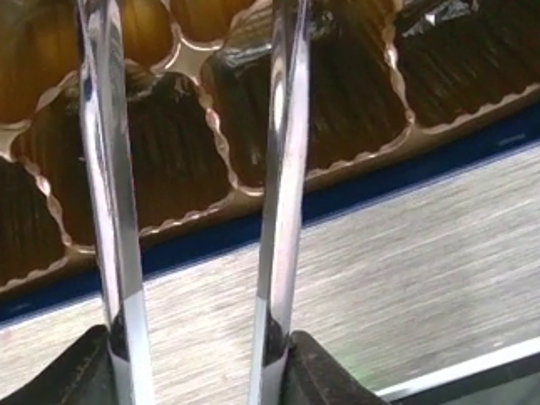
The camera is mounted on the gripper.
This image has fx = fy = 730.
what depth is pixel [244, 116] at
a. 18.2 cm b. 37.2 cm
a. 18.2 cm

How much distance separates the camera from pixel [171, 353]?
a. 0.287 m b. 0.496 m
a. 0.287 m

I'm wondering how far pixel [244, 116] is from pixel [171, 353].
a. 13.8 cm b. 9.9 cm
a. 13.8 cm

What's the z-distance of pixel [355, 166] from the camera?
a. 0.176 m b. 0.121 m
a. 0.176 m

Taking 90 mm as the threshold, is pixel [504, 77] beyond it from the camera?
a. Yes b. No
a. Yes

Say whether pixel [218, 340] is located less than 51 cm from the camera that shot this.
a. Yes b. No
a. Yes

